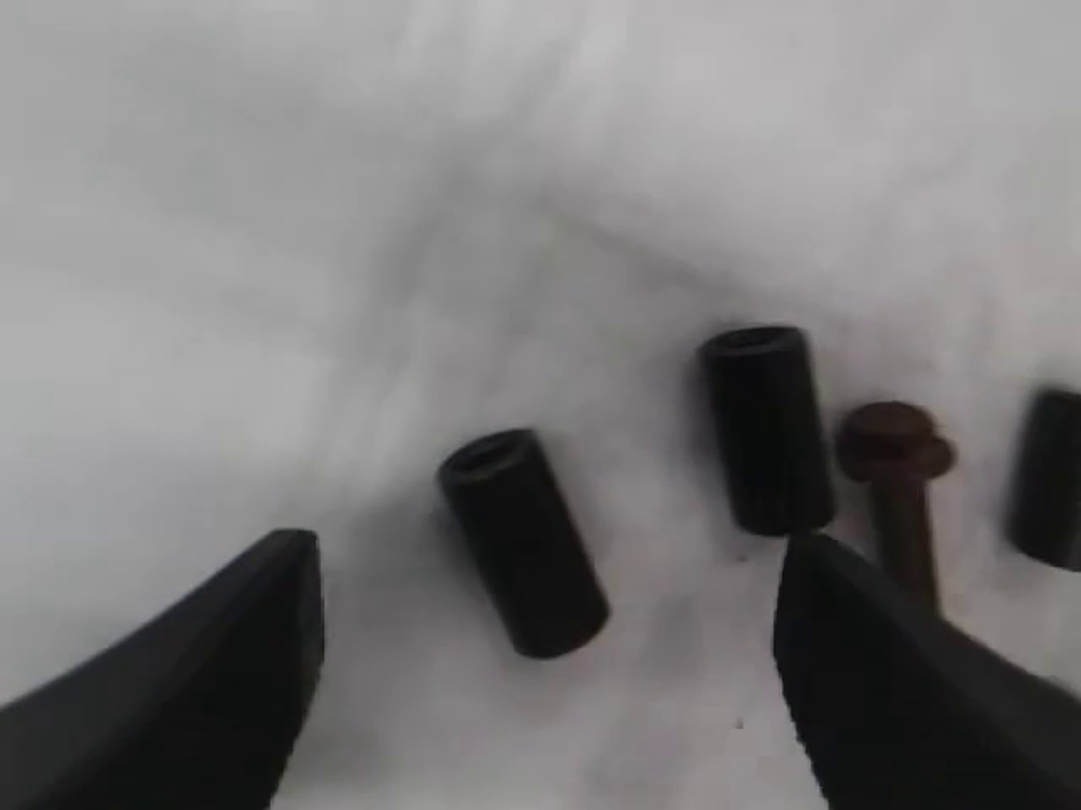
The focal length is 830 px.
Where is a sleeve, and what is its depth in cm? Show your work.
Location: (521, 540)
Endpoints: (479, 440), (570, 652)
Span in pixels = √((570 - 479)² + (652 - 440)²) = 231 px
True span ≈ 3.7 cm
Distance from the camera = focal length × true span / span in pixels = 830 × 3.7 / 231 = 13.3 cm
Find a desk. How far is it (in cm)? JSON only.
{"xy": [255, 203], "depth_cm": 12.7}
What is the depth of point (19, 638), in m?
0.128
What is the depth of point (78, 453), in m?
0.126
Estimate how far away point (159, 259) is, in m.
0.125
